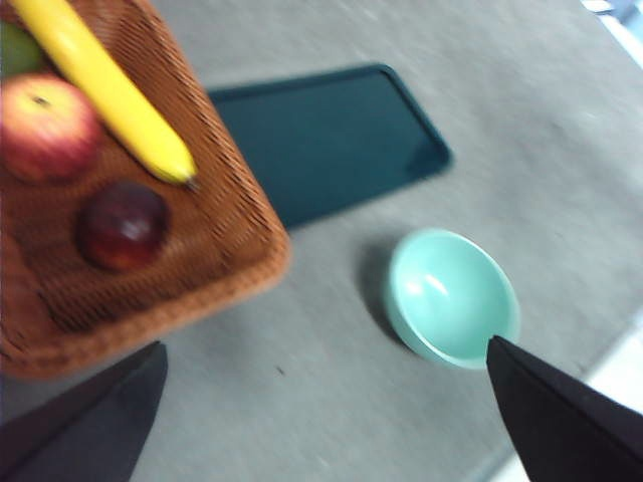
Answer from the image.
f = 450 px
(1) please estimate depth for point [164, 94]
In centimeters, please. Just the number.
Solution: 39.2
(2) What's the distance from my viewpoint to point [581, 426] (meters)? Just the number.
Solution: 0.083
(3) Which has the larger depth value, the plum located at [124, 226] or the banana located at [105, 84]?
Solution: banana
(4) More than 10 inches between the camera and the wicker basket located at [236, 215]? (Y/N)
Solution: Y
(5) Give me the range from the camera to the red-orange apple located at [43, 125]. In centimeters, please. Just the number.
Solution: 30.0
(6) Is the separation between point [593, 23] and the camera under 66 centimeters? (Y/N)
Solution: N
